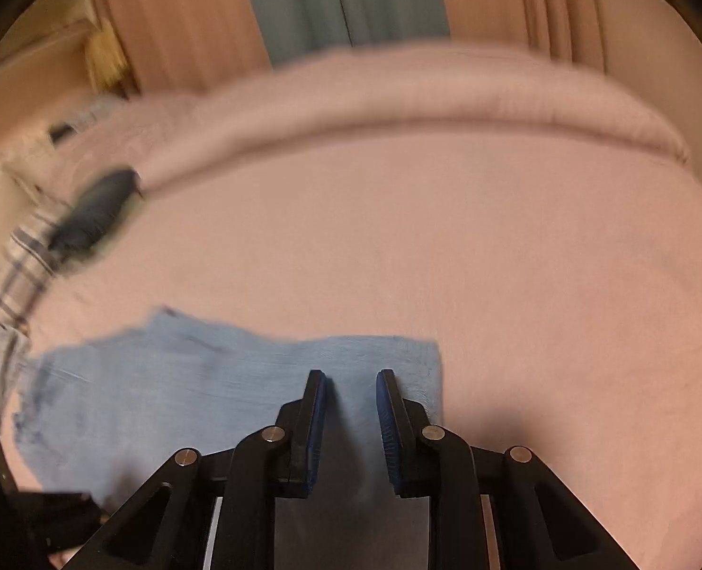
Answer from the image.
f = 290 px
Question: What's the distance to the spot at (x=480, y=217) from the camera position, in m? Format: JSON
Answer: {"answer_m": 0.165}

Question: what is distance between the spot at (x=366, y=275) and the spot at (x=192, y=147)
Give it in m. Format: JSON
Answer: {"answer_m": 0.480}

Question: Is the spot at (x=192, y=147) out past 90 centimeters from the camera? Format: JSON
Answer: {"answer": false}

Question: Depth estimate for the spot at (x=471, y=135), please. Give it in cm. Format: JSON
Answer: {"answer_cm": 26.8}

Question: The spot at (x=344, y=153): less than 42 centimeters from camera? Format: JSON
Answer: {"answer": true}

